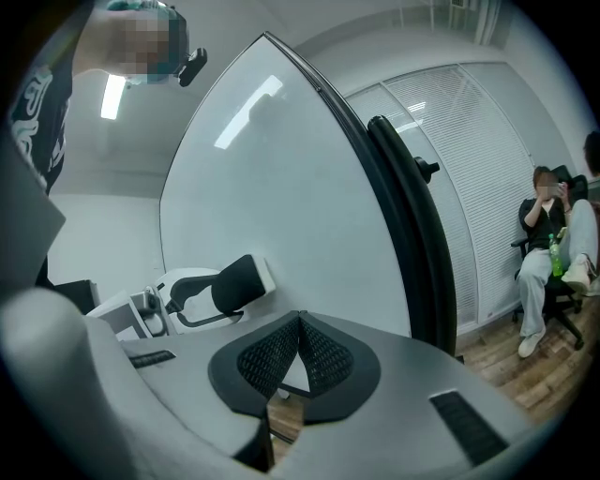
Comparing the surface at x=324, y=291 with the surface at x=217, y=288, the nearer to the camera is the surface at x=324, y=291.
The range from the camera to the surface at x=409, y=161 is 8.3 cm.
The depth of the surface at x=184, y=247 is 37.1 cm.
